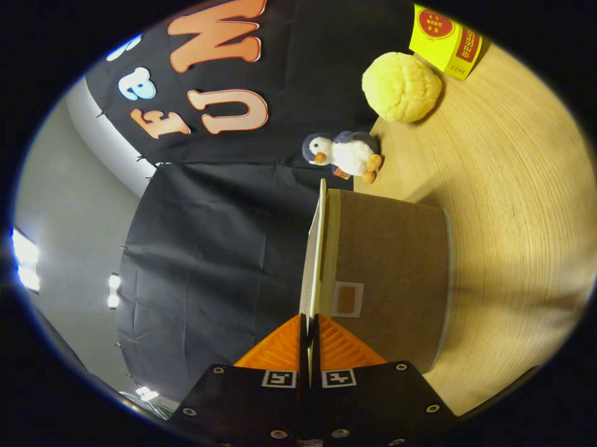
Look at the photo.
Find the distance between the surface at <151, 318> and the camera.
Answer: Around 76.5 cm
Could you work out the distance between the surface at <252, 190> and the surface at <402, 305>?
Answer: Around 98.9 cm
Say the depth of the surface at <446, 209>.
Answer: Around 22.2 cm
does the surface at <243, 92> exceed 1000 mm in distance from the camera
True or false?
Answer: False
